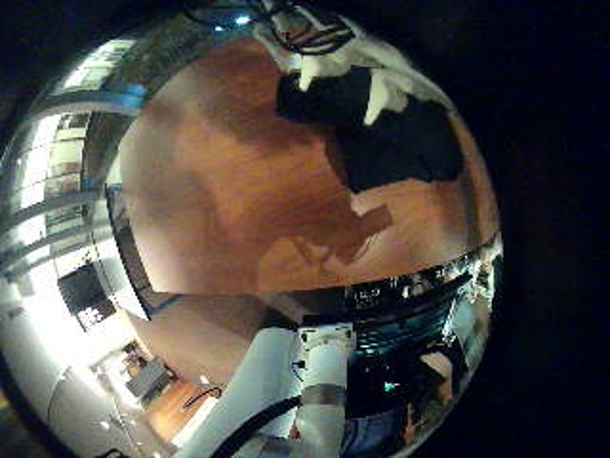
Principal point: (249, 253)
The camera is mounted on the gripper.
(1) Work out how far pixel [298, 195] is from the camera's viewpoint. Give it in inches.
Solution: 7.4 inches
(2) Give me the range from the camera to pixel [357, 350]. Give it in inches.
Solution: 10.2 inches
(3) What's the distance between pixel [223, 287] and pixel [214, 331]? Give it in inches.
Solution: 66.3 inches
(4) What's the camera's distance to pixel [223, 287]? Give it in inches.
Solution: 11.7 inches
(5) distance from pixel [298, 195] to pixel [334, 260]? Give it in inches.
Solution: 4.3 inches
(6) Let me know the depth of pixel [222, 352]. Give it in inches.
Solution: 70.5 inches
